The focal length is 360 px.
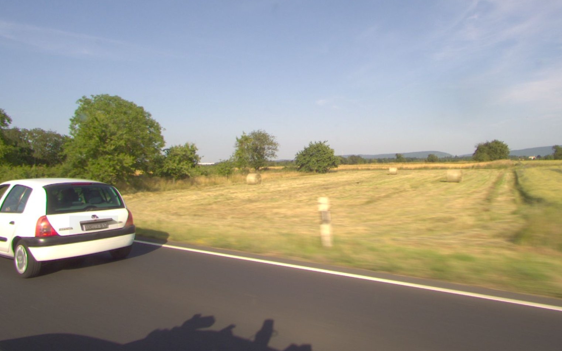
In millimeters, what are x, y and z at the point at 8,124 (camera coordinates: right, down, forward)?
(-26627, -4861, 37587)

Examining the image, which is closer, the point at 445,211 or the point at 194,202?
the point at 445,211

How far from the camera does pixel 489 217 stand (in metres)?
12.2

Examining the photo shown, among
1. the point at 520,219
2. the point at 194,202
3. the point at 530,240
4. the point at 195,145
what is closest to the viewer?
the point at 530,240

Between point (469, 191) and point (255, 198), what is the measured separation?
16058 millimetres

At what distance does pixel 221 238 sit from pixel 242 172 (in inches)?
1879

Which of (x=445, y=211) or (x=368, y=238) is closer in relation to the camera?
(x=368, y=238)

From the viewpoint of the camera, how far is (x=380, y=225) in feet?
42.0

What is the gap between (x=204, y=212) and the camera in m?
19.0

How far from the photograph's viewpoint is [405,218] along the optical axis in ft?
46.4

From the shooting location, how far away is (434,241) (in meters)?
9.24

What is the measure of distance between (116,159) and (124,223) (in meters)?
27.0

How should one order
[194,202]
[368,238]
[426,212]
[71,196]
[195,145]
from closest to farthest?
[71,196]
[368,238]
[426,212]
[194,202]
[195,145]

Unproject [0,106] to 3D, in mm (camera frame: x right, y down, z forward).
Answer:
(-26197, -6229, 36011)

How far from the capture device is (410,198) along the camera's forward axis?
21710mm

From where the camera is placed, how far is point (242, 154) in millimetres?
55708

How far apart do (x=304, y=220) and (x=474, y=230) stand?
618 cm

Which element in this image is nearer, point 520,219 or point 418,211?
point 520,219

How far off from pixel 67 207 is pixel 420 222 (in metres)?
11.4

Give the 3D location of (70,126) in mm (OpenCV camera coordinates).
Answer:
(-20314, -4618, 36755)

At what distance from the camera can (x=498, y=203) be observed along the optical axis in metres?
18.6

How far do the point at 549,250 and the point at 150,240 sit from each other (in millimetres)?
7961

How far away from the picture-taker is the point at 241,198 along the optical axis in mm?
25556
